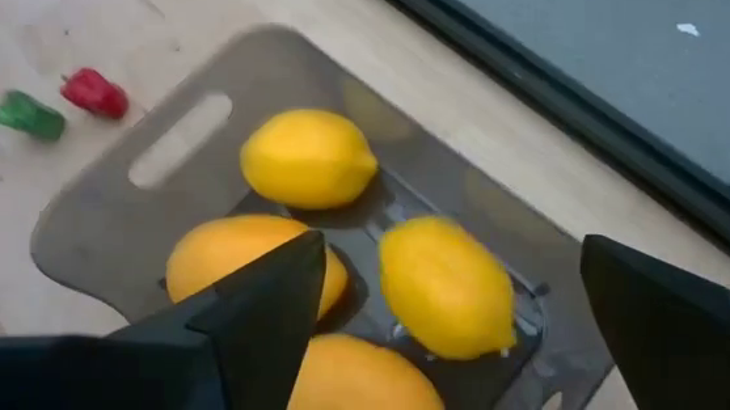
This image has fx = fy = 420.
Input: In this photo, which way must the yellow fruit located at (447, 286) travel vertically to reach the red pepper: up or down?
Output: up
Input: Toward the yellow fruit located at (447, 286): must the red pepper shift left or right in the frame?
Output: right
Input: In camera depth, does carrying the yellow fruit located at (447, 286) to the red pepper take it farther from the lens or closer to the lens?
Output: farther
